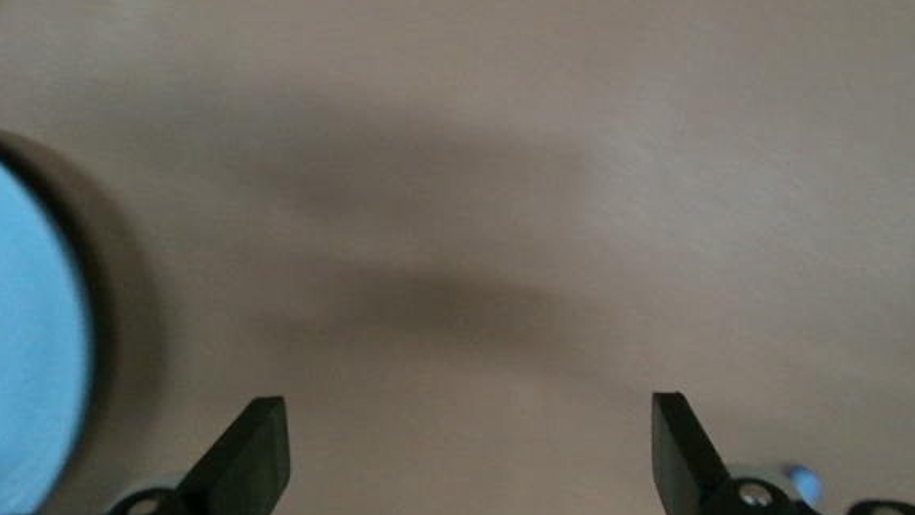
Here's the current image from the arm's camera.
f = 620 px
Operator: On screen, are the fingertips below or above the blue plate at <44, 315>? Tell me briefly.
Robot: The fingertips appear below the blue plate at <44, 315> in the photo.
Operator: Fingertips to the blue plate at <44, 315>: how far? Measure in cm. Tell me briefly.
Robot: 20.3 cm, roughly.
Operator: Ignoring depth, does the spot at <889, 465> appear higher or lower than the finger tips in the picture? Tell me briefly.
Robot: In the picture, the spot at <889, 465> appears lower than the finger tips.
